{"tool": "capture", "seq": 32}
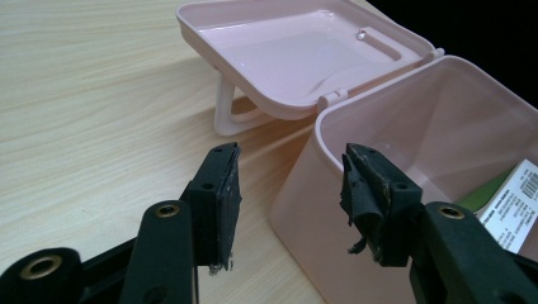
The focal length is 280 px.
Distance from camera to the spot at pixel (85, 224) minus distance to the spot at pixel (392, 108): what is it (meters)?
Approximately -0.041 m

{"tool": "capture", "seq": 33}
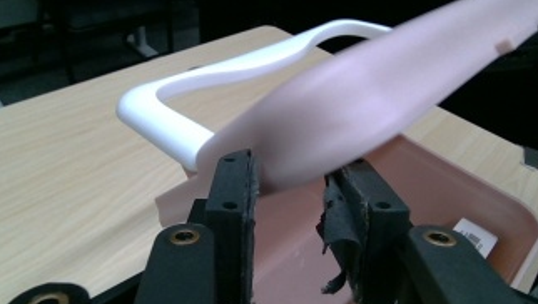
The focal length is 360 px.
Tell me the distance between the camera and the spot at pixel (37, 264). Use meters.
Approximately 0.316 m

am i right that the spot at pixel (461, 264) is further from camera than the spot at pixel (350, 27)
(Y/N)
N

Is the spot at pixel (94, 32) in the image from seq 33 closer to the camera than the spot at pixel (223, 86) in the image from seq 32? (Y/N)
N

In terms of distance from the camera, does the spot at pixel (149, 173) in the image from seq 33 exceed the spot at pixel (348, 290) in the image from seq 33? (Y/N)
Y

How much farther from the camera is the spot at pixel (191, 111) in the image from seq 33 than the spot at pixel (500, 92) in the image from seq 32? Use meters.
0.273 m

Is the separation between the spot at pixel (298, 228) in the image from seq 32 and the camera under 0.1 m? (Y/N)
N

